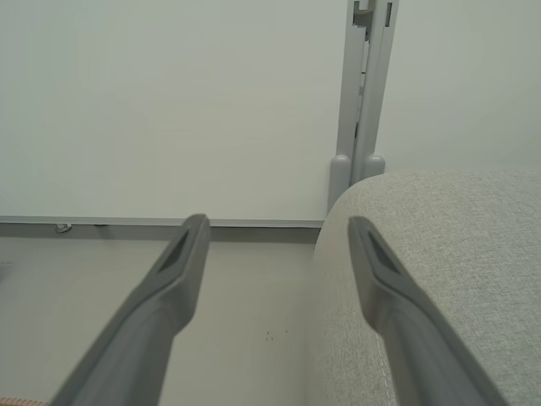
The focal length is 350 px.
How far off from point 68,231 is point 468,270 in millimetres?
919

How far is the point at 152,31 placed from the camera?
58.2 centimetres

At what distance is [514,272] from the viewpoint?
0.803 ft

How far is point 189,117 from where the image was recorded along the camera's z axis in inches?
26.01

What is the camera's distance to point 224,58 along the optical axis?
0.601 m

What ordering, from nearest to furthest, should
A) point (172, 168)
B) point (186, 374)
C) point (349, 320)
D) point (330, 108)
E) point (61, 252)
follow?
1. point (349, 320)
2. point (186, 374)
3. point (330, 108)
4. point (172, 168)
5. point (61, 252)

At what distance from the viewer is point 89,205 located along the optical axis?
2.565 ft

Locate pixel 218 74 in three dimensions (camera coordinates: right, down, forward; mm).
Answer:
(-92, -227, 616)

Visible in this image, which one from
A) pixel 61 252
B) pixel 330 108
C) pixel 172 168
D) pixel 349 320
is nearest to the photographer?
pixel 349 320

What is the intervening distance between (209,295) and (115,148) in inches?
13.92

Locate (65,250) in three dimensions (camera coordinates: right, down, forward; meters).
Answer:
(-0.491, 0.115, 0.828)

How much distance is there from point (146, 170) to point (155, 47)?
9.79 inches

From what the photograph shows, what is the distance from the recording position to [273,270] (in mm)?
754

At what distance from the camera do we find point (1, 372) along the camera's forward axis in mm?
570

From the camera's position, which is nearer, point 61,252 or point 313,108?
point 313,108

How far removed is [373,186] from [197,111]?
390mm

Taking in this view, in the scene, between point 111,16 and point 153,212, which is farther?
point 153,212

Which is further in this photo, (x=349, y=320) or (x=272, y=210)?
(x=272, y=210)

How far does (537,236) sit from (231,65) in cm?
50.9

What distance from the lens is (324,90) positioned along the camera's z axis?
2.039 feet

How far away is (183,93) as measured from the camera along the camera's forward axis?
0.637 metres

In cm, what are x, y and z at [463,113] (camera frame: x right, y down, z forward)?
(34.5, -16.0, 62.4)

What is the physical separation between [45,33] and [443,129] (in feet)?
2.394
